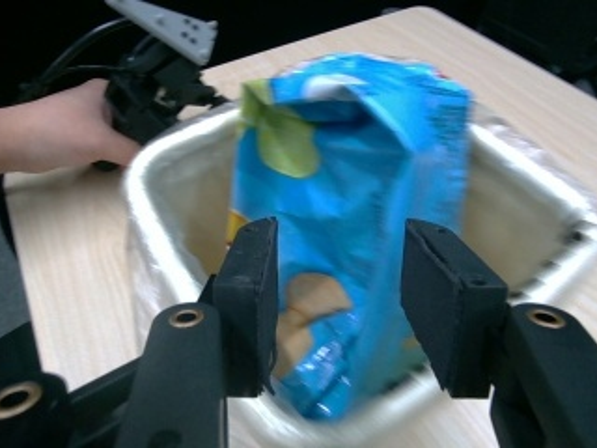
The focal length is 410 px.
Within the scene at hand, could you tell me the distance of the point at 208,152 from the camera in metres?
0.20

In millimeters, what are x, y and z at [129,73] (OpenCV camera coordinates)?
(-130, -116, 313)

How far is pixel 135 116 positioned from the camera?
318 millimetres

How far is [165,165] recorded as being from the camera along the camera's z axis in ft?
0.63

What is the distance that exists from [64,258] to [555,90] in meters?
0.53

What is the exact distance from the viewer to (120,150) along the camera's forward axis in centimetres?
33.4

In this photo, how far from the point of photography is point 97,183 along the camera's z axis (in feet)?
1.24

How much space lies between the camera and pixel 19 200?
0.37 m

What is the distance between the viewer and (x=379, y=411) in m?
0.12

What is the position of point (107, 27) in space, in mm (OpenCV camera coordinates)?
(-148, -152, 314)

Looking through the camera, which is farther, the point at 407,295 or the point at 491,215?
the point at 491,215

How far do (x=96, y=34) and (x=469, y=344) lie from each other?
0.35 meters

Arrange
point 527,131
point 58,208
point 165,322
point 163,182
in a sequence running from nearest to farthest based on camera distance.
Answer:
point 165,322 → point 163,182 → point 58,208 → point 527,131

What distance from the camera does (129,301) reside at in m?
0.30

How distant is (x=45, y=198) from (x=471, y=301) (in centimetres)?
39.4

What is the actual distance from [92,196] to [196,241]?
187 millimetres

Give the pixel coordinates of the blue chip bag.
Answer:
(349, 224)

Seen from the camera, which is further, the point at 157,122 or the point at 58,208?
the point at 58,208
